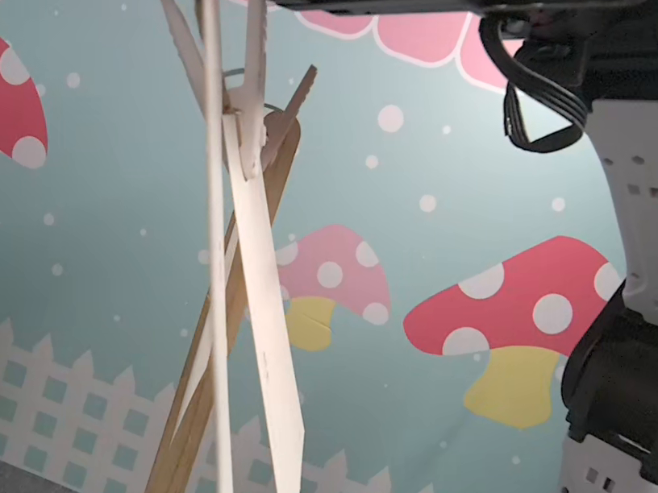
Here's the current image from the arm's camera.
what is distance of the spot at pixel 139,19 to the camera Answer: It's 0.654 m away.
Range to the spot at pixel 156,192? Answer: Depth: 0.675 m.
What's the depth to the spot at pixel 475,105? Answer: 0.709 m, roughly.
